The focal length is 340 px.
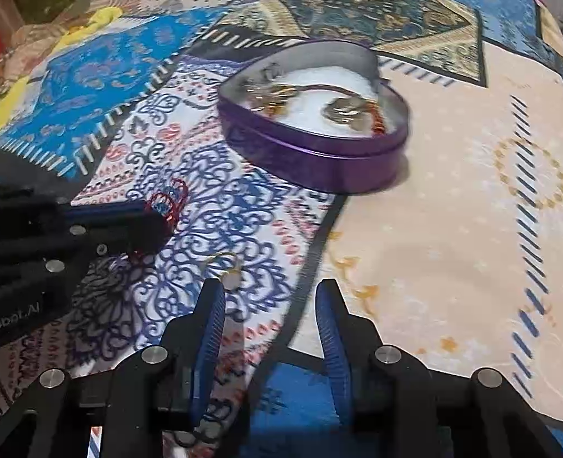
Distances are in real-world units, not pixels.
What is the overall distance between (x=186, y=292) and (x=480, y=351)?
0.411 ft

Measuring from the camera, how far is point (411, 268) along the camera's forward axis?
136 millimetres

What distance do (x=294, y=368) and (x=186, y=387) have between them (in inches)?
2.11

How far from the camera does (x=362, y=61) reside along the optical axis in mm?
189

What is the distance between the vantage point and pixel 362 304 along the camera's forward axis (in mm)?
129

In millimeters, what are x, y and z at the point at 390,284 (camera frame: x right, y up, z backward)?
(44, -22, -132)

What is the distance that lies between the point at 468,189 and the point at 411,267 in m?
0.07

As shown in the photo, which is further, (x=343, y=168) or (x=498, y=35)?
(x=498, y=35)

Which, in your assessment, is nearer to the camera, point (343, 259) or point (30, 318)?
point (30, 318)

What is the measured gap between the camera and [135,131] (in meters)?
0.22

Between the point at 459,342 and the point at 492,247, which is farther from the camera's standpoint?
the point at 492,247

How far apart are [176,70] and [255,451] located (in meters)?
0.27

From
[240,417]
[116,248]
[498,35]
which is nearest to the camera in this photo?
[240,417]

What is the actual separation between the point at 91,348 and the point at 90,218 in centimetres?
5.8

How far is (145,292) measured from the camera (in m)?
0.15

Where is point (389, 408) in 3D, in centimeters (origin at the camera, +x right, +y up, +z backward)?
(2.4, -3.9, -6.5)

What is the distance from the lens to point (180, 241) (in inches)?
6.29

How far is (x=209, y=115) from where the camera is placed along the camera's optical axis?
0.686 feet

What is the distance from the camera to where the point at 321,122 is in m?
0.17

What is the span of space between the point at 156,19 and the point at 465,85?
0.33 meters

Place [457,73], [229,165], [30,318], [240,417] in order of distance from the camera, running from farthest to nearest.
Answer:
[457,73], [229,165], [240,417], [30,318]

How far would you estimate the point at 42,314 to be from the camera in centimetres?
8.8

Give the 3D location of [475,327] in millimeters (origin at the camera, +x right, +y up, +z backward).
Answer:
(78, -40, -118)
